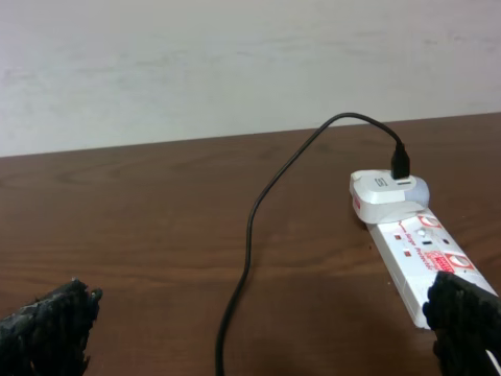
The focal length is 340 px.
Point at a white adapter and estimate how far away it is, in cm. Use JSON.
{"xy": [389, 198], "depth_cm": 32.4}
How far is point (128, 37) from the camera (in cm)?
53.5
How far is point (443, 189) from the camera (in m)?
0.418
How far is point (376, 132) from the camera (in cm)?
57.5
